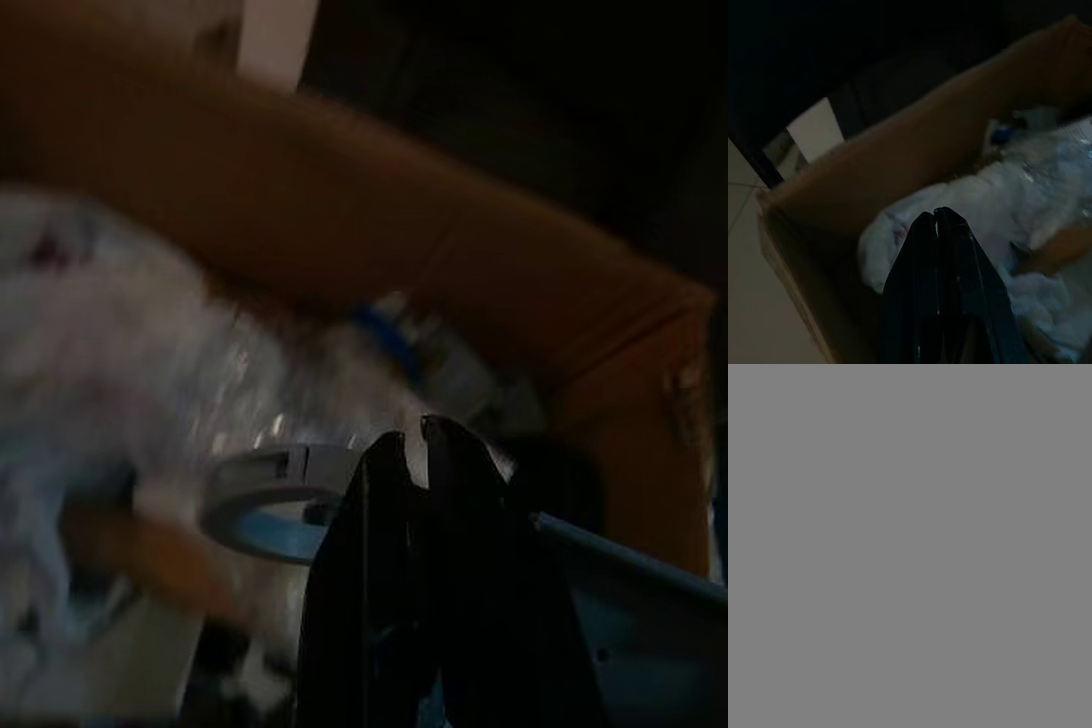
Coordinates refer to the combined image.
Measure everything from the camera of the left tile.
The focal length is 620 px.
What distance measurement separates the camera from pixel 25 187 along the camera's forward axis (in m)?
0.346

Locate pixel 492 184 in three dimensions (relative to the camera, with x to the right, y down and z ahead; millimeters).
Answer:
(60, -84, 288)

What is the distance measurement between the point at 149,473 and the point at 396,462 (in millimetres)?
224

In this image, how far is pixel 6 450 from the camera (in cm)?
29.6

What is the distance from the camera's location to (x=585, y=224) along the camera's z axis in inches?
11.62

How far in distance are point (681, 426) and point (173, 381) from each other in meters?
0.235

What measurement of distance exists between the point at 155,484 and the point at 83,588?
0.209 feet

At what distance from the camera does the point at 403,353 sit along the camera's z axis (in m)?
0.341

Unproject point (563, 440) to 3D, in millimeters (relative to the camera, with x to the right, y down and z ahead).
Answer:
(118, 45, 365)

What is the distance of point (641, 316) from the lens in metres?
0.306

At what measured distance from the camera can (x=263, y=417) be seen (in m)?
0.280

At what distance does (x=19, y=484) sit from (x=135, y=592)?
2.94 inches

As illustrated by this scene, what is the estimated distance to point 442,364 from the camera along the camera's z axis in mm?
345

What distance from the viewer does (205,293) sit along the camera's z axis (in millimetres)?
330
